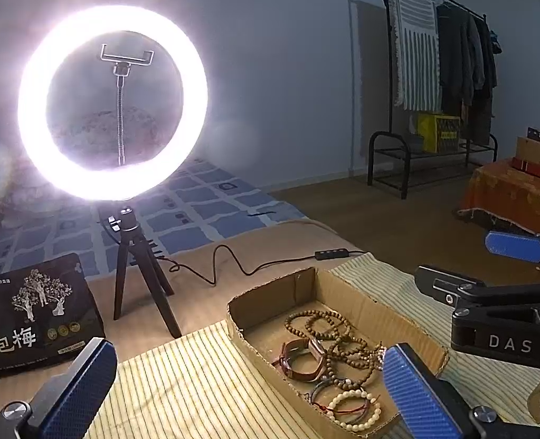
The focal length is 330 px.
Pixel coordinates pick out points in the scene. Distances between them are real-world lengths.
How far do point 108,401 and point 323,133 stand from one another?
2.040m

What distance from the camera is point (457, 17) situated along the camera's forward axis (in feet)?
5.506

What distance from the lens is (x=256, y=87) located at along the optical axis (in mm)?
1787

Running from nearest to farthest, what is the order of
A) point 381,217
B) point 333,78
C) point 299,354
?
point 299,354 → point 381,217 → point 333,78

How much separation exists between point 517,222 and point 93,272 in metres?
1.774

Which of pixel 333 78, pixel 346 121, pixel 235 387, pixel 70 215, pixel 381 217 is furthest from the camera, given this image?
pixel 346 121

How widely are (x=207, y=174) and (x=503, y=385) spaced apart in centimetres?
128.0

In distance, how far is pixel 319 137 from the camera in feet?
6.921

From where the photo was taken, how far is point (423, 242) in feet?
4.545

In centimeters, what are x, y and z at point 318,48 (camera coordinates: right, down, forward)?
(32.5, -110.6, 187.7)

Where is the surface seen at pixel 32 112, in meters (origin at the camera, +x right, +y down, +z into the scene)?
(-0.265, -0.131, 0.284)

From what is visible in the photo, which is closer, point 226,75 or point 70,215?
point 70,215

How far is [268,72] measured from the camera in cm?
178.8

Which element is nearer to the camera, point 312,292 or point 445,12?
point 312,292

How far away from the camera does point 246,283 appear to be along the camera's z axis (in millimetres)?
583

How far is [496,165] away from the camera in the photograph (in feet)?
5.029

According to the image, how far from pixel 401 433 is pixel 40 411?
35.8 cm

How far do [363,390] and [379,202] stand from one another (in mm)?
1623

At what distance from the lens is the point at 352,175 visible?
234.4cm

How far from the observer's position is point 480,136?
2141 mm

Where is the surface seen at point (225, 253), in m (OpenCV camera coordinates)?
(-0.094, 0.072, 0.684)

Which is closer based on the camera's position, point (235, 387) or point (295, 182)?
point (235, 387)

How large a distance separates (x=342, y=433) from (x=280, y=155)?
1866 mm
